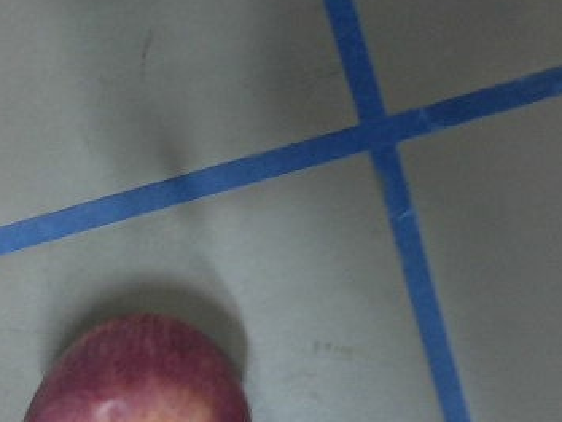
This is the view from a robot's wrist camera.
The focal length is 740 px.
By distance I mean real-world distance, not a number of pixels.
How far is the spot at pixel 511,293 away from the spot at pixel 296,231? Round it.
around 8 centimetres
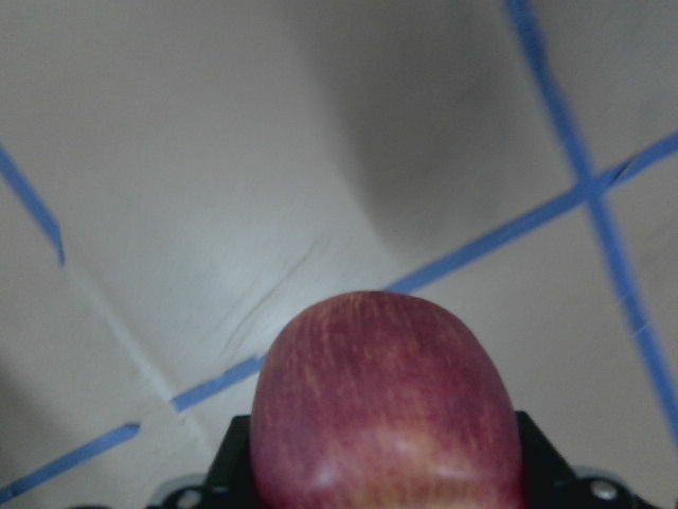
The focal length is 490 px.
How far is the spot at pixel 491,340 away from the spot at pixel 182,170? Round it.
around 18 centimetres
